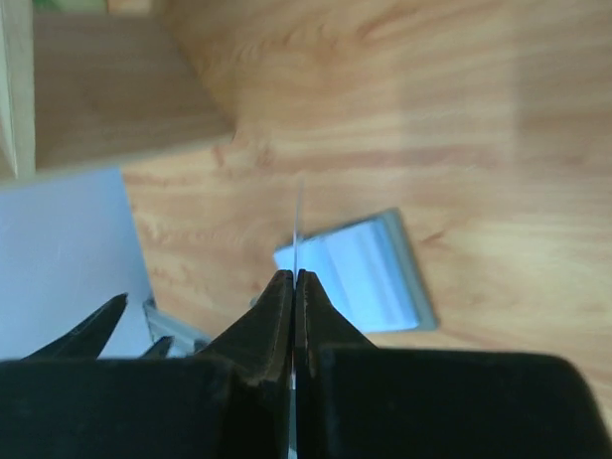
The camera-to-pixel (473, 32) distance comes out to 10.3 inches.
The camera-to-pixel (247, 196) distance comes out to 19.0 inches.
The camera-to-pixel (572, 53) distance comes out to 9.0 inches.
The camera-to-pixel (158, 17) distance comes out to 19.9 inches.
